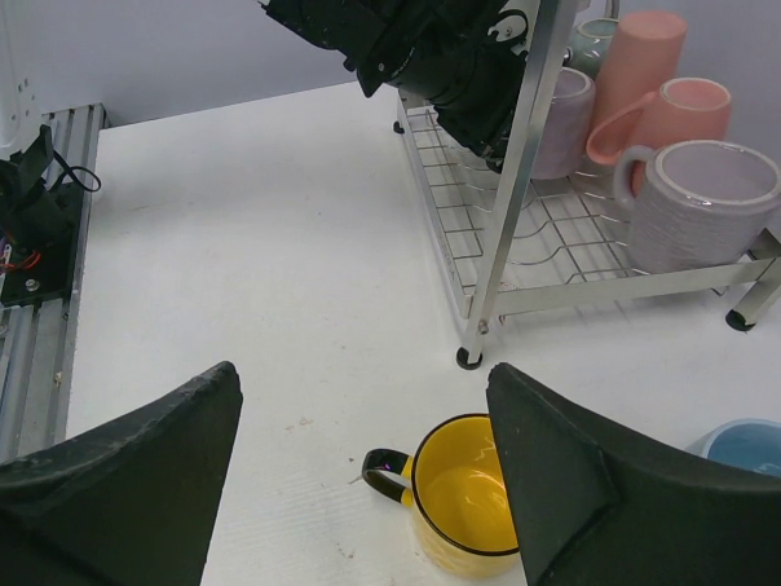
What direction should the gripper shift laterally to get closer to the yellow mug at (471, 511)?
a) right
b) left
a
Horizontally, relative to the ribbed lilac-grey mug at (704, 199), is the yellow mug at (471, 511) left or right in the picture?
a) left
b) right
a
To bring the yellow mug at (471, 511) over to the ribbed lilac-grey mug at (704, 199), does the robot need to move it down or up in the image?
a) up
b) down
a
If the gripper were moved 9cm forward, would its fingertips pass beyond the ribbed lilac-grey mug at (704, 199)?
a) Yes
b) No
b
